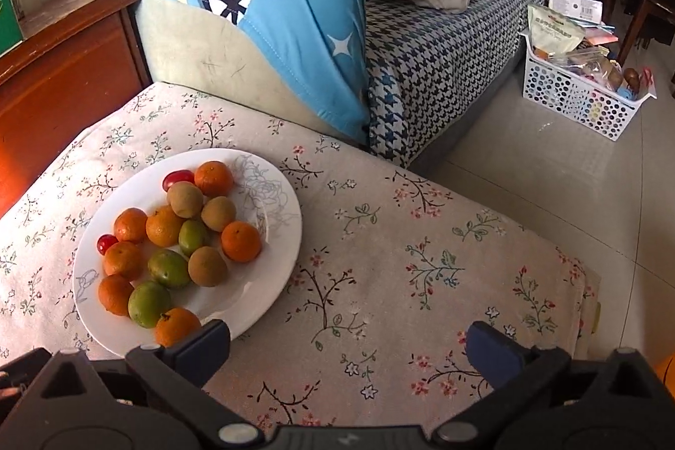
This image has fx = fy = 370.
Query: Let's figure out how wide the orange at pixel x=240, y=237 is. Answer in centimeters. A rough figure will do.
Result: I'd put it at 3 cm.
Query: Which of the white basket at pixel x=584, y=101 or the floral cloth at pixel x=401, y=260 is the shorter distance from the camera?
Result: That's the floral cloth.
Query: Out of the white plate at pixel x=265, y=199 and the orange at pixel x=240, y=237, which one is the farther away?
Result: That would be the white plate.
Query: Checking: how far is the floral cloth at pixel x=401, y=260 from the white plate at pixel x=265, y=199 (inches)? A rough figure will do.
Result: Just about 5 in.
